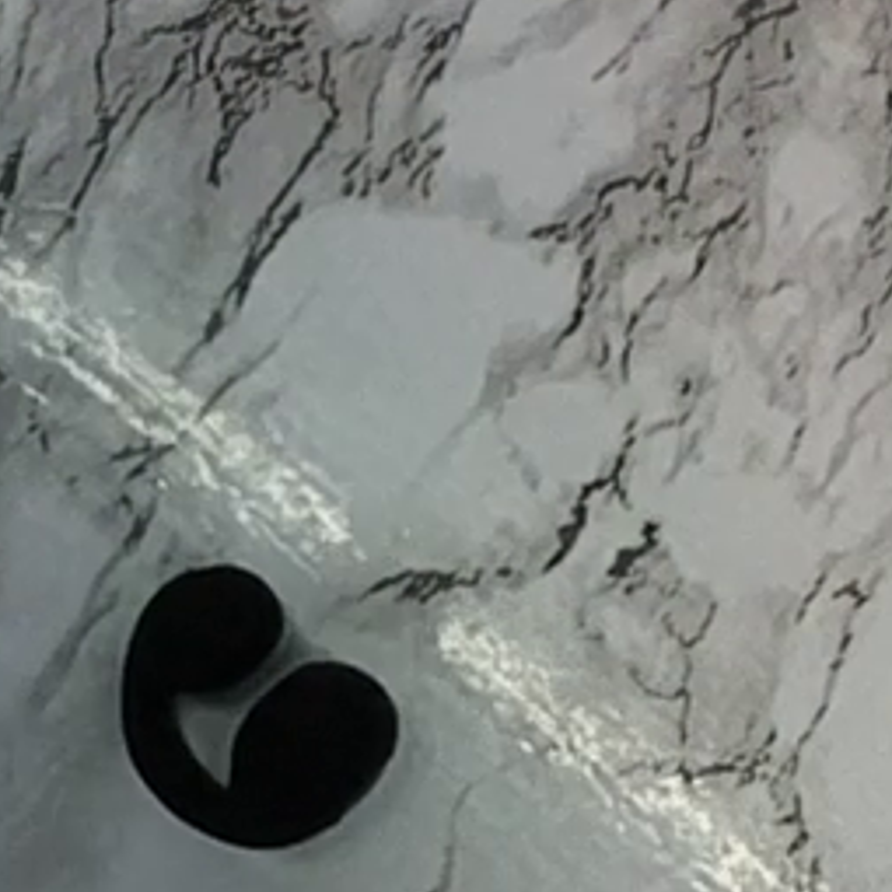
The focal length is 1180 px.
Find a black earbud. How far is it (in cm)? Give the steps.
Pixel: (313, 746)
Endpoints: (138, 625), (346, 812)
Apparent span = sqrt((346 - 138)^2 + (812 - 625)^2) = 280 px
Real span: about 2.5 cm
Depth = focal length * real span / apparent span = 1180 * 2.5 / 280 = 10.5 cm
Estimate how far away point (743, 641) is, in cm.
11.2
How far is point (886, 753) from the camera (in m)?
0.110
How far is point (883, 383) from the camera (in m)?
0.113
